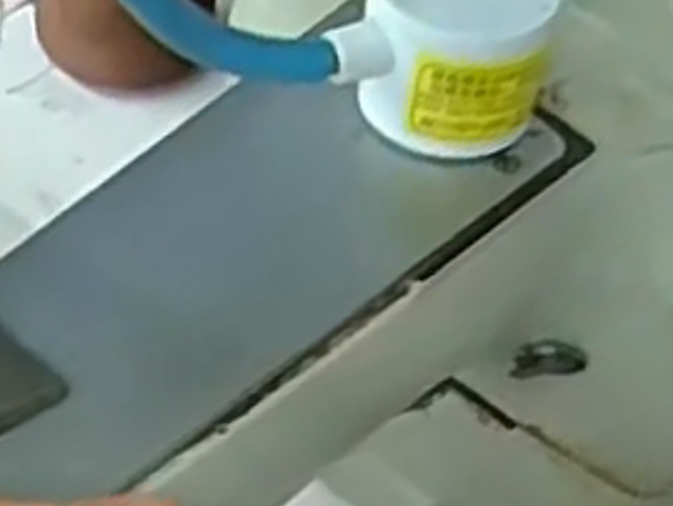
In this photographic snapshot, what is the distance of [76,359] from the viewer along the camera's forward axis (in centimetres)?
26.8

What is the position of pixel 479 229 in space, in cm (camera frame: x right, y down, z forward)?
(2.7, -0.4, 30.1)

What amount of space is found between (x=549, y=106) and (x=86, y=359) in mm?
118

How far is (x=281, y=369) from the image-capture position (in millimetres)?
276

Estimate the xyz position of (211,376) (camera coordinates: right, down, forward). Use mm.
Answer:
(-21, 21, 270)

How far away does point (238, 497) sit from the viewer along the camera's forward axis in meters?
0.27

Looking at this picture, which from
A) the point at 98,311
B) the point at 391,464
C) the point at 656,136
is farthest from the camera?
the point at 391,464

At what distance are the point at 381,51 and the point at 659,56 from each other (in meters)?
0.07

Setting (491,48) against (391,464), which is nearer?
(491,48)

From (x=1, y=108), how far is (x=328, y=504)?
0.692 ft

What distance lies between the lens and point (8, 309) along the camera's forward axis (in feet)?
0.91

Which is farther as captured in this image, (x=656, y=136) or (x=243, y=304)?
(x=656, y=136)

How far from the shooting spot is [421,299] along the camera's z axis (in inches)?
11.54

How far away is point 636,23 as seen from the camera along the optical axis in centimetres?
33.2

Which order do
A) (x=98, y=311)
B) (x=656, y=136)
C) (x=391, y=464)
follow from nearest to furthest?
1. (x=98, y=311)
2. (x=656, y=136)
3. (x=391, y=464)

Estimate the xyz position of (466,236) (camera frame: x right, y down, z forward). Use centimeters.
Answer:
(2.4, -0.3, 30.0)

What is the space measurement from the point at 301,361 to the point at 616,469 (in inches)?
4.96

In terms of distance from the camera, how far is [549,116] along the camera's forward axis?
0.33 meters

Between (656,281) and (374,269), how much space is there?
0.07 metres

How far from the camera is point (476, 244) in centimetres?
30.1

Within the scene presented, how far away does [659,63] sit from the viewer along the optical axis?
332 mm

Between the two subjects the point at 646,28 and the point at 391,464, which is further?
the point at 391,464
